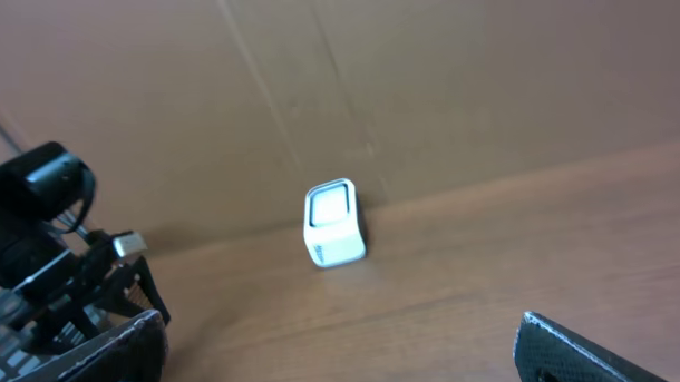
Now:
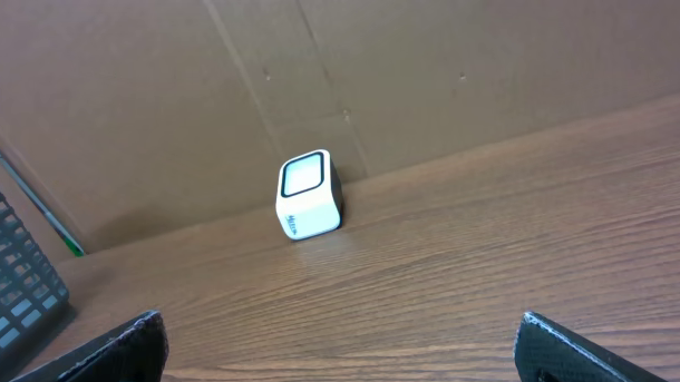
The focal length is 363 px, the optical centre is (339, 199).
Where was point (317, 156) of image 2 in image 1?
[342, 187]
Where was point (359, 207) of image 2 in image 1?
[382, 236]
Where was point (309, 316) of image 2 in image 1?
[342, 349]
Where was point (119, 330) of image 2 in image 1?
on the gripper
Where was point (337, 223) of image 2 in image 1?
[362, 253]
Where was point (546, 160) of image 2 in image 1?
[562, 199]
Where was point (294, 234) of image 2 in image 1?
[322, 262]
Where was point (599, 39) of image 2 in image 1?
[614, 83]
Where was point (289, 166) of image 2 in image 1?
[316, 196]
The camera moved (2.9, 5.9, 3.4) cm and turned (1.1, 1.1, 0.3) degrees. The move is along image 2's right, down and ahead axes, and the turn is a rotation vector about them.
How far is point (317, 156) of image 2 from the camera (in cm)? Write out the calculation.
Match in image 1: (342, 187)
Lens distortion: small
Corrected for the turn = (342, 187) rotated by (-1.1, -1.1, -0.3) degrees = (335, 194)
Shift in y = 194 - 156 = 38 px
Pixels from centre = 194 - 199 = -5 px
Depth = (focal length · move down - pixels from centre · move ahead) / shift = (363 · 5.9 - (-5) · 3.4) / 38 = (2141.7 - (-17)) / 38 = 2158.7 / 38 = 56.8 cm
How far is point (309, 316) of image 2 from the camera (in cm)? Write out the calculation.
Match in image 1: (342, 349)
Lens distortion: small
Corrected for the turn = (342, 349) rotated by (-1.1, -1.1, -0.3) degrees = (336, 357)
Shift in y = 357 - 316 = 41 px
Pixels from centre = 357 - 199 = 158 px
Depth = (focal length · move down - pixels from centre · move ahead) / shift = (363 · 5.9 - 158 · 3.4) / 41 = (2141.7 - 537.2) / 41 = 1604.5 / 41 = 39.1 cm
